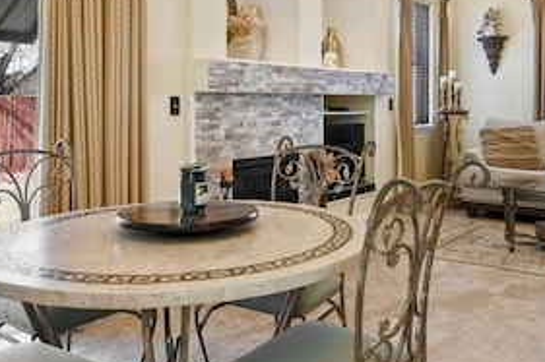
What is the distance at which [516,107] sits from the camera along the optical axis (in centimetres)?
625

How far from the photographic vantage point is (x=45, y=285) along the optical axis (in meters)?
1.36

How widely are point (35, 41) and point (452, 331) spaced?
8.80ft

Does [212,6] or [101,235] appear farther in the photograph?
[212,6]

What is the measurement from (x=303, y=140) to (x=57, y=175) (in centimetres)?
227

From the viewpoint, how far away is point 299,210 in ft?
7.16

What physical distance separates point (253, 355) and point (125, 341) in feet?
4.76

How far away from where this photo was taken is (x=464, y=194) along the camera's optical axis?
558cm

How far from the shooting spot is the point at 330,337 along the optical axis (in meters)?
1.70

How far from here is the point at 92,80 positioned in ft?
9.89

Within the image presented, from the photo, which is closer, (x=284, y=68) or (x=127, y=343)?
(x=127, y=343)

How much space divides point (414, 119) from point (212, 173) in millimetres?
3063

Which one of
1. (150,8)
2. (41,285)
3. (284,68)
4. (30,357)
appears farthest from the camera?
(284,68)

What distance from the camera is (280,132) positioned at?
14.6 ft

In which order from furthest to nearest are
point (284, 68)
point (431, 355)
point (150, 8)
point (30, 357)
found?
point (284, 68)
point (150, 8)
point (431, 355)
point (30, 357)

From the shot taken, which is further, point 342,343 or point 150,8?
point 150,8

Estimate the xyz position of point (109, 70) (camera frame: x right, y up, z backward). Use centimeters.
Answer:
(-87, 61, -309)

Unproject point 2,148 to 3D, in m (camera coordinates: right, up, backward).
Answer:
(-1.44, 0.20, -3.19)

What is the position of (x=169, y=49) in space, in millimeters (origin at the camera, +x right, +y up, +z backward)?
(-636, 845, -3570)

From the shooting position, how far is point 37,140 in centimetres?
301

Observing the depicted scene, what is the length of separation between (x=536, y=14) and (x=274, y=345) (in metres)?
5.59

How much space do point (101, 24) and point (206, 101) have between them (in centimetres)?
94

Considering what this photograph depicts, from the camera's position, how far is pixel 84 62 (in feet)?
9.78
